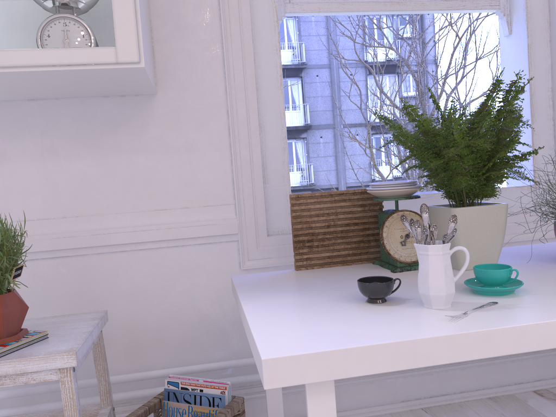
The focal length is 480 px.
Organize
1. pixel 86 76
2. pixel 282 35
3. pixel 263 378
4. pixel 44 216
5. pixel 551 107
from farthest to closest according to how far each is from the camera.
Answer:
1. pixel 282 35
2. pixel 551 107
3. pixel 44 216
4. pixel 86 76
5. pixel 263 378

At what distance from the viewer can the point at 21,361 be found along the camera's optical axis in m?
1.11

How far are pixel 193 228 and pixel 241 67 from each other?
1.98ft

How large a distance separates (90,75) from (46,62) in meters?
0.13

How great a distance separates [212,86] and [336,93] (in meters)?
3.70

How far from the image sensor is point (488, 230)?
128 cm

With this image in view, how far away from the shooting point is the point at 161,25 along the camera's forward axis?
5.54 ft

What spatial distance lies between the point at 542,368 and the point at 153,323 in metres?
1.56

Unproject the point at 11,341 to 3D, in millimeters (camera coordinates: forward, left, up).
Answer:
(1178, 653, -326)

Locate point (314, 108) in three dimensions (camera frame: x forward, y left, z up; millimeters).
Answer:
(5191, -395, 1074)

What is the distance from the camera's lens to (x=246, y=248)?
1760 mm

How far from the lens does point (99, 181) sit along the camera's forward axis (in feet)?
5.50

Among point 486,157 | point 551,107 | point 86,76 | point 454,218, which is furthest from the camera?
point 551,107

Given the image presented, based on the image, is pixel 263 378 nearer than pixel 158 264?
Yes

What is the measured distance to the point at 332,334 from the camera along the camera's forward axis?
2.80 ft

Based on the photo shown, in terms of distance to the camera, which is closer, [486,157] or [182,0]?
[486,157]

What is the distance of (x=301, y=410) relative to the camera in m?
1.80

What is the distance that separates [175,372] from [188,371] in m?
0.05

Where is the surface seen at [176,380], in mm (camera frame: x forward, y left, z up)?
(1469, 311, -526)

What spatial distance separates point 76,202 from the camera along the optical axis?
5.47 feet

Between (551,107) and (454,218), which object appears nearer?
(454,218)

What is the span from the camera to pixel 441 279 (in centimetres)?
95

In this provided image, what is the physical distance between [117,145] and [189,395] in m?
0.87
